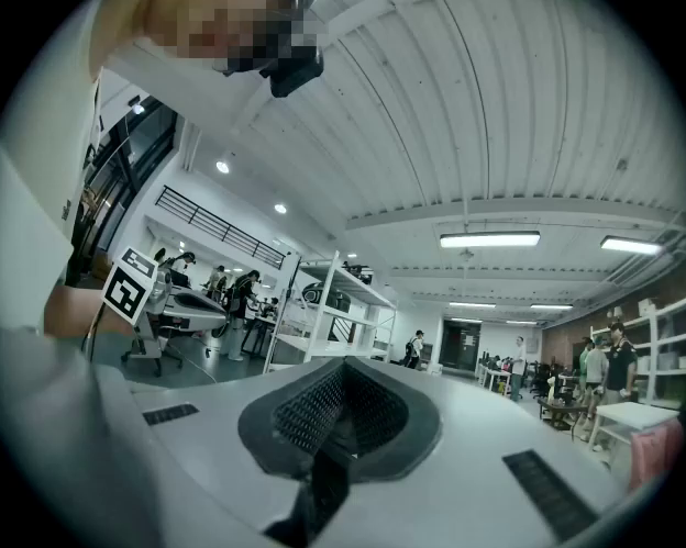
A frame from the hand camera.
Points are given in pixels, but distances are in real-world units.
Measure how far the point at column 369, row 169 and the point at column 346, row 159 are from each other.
The distance is about 0.3 metres.

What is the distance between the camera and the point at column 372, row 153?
Maybe 1.5 metres.

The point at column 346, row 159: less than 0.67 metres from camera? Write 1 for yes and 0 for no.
0

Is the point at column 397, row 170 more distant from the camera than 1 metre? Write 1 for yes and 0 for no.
1

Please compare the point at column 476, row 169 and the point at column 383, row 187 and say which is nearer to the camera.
The point at column 476, row 169 is closer.

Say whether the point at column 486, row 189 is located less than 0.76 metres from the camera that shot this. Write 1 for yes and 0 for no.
0

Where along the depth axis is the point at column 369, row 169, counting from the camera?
I'd say 1.7 metres.

